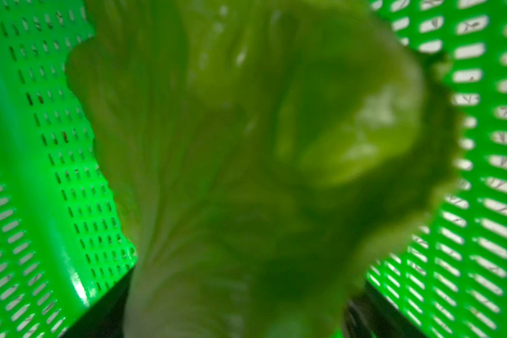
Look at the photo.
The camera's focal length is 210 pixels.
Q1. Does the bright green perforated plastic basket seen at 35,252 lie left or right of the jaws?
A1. Left

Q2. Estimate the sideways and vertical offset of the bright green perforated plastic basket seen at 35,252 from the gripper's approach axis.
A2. Left 12.8 cm, down 2.7 cm

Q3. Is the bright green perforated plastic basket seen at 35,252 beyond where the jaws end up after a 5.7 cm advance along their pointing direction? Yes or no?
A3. No

